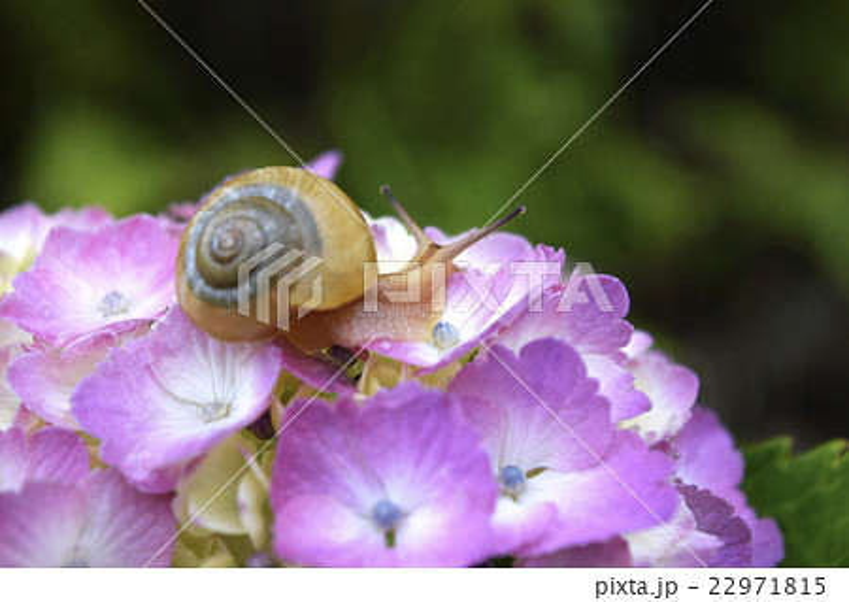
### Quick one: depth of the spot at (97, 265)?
17.1 cm

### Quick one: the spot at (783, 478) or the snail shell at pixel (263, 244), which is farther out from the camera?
the spot at (783, 478)

